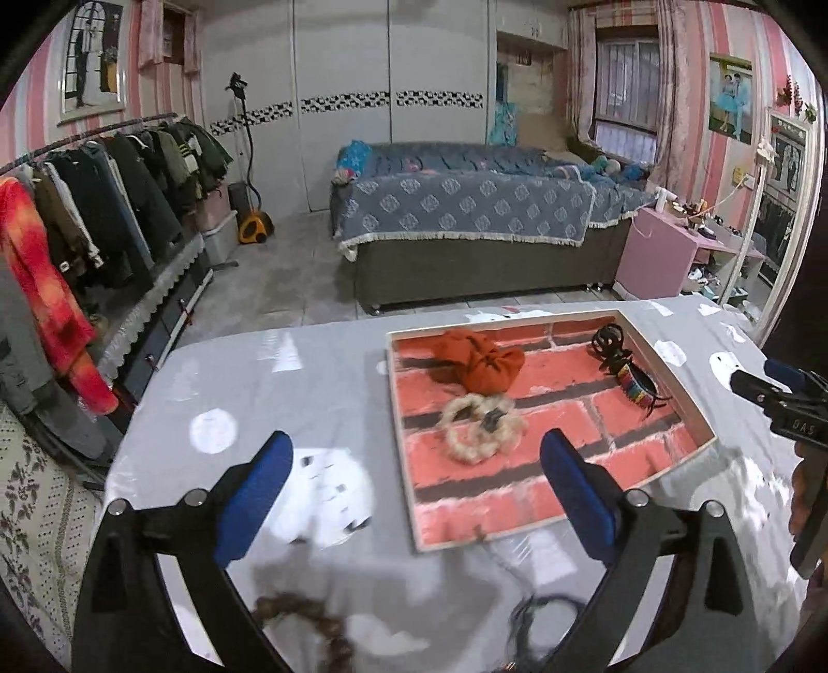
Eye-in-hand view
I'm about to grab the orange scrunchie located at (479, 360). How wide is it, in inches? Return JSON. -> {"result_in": 3.6}
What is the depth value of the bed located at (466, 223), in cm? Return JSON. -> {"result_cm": 143.3}
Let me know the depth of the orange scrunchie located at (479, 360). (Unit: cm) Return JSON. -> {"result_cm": 32.6}
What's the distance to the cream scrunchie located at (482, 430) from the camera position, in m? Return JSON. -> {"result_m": 0.280}
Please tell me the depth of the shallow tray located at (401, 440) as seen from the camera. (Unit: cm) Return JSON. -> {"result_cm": 25.9}
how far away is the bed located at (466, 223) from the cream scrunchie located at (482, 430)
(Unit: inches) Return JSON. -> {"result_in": 52.4}
